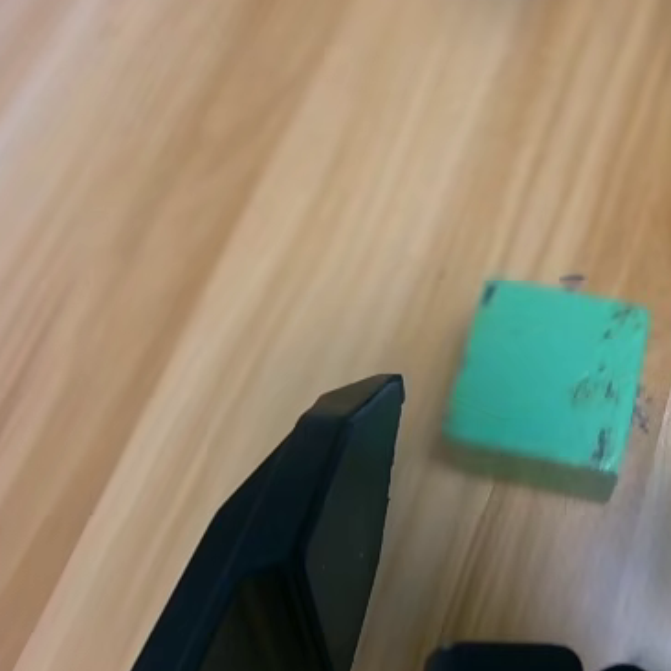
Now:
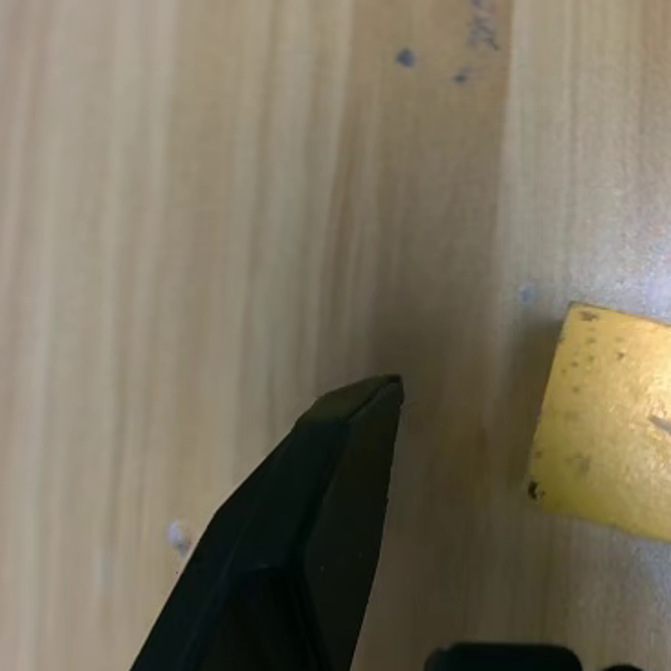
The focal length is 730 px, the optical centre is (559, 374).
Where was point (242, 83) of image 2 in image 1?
[427, 417]
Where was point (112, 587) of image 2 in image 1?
out of view
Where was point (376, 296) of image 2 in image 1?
[497, 635]
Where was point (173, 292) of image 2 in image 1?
hidden
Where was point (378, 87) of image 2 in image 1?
hidden
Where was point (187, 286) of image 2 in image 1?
hidden
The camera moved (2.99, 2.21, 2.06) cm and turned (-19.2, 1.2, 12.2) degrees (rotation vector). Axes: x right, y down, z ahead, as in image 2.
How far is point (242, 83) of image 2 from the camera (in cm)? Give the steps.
Match in image 1: (427, 417)
Lens distortion: small
With the camera's turn undone = (427, 417) rotated by (19.2, -1.2, -12.2) degrees = (393, 199)
Parallax in x = 393 - 242 = 151 px
Pixels from centre = 393 - 559 = -166 px
Depth = (focal length · move right - pixels from centre · move ahead) / parallax = (730 · 2.99 - (-166) · 2.06) / 151 = (2182.7 - (-341.96)) / 151 = 2524.66 / 151 = 16.7 cm
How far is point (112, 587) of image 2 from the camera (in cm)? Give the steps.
Match in image 1: out of view, so can't triangulate
Depth ≈ 16.6 cm
